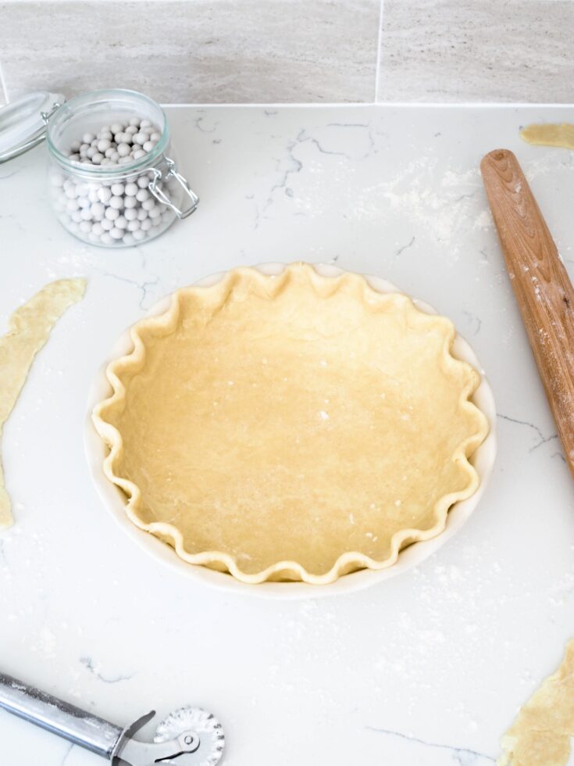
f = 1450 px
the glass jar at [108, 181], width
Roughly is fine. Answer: approx. 10 cm
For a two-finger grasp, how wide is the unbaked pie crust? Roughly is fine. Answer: approx. 27 cm
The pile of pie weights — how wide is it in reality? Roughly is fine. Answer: approx. 9 cm
